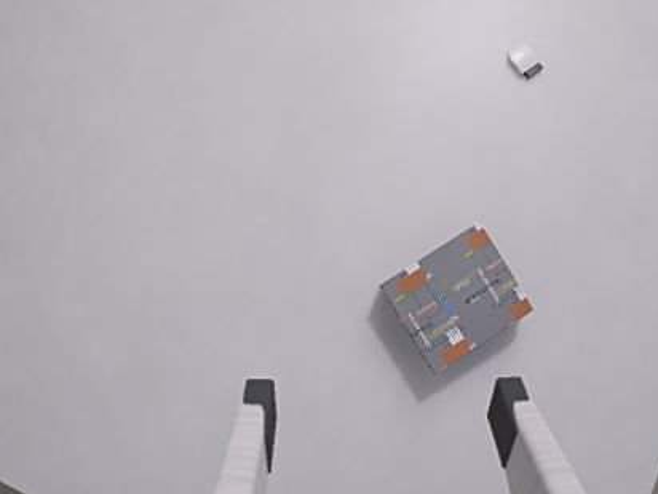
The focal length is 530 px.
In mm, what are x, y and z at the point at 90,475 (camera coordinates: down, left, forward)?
(225, 238, 458)

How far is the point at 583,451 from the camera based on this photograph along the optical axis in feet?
1.372

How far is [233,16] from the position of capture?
1.622 feet

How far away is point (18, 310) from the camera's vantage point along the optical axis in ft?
1.586

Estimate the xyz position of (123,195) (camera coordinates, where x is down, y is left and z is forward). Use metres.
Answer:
(-0.051, 0.197, 0.484)

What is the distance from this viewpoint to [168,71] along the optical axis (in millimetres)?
494

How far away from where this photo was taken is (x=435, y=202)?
456 mm

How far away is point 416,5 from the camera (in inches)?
18.83

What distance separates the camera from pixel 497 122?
1.504 ft

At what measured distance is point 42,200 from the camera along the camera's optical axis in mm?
493
